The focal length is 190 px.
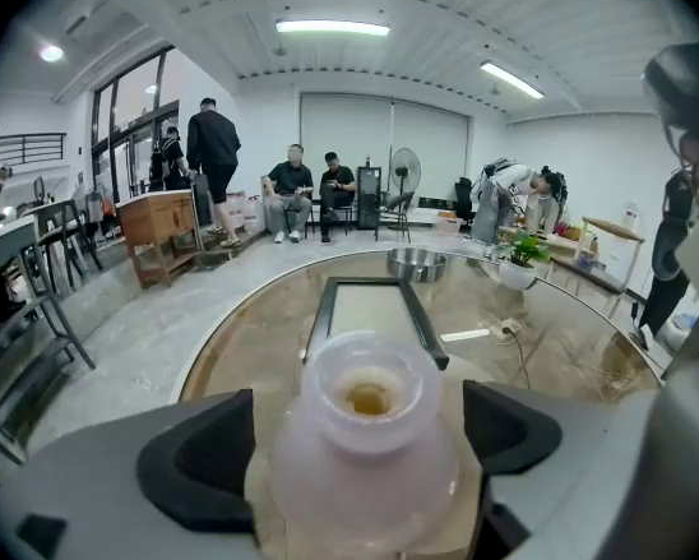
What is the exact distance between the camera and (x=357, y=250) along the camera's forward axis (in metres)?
2.10

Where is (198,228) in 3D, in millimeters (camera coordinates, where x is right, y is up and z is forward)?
(-1419, 490, 1534)

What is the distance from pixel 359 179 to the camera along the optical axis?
284.8 cm

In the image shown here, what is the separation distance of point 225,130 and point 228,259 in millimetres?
1287

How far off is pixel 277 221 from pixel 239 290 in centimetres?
159.9

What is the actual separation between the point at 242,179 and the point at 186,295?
9.371ft

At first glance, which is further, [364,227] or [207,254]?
[364,227]

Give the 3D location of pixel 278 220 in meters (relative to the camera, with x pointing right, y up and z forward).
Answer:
(-0.980, 0.834, 2.543)

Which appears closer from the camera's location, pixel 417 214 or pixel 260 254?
pixel 260 254

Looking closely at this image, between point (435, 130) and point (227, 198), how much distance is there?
390.1cm

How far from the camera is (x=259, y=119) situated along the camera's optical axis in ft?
8.80

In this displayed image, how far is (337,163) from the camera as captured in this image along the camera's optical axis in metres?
2.57

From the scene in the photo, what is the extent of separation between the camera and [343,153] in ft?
10.58

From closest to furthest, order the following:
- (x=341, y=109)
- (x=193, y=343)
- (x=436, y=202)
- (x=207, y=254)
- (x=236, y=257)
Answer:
(x=193, y=343) < (x=207, y=254) < (x=236, y=257) < (x=341, y=109) < (x=436, y=202)

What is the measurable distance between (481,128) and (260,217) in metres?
4.61

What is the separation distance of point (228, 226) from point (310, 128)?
2.53 meters

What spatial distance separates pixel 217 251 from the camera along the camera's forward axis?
1.72m

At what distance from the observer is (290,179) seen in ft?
7.59

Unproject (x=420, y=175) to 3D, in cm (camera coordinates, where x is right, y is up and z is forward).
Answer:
(133.7, 202.0, 332.0)

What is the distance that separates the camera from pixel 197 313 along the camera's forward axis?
96.6cm

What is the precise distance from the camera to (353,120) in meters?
2.97

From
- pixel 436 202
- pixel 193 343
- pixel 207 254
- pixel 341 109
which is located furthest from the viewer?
pixel 436 202
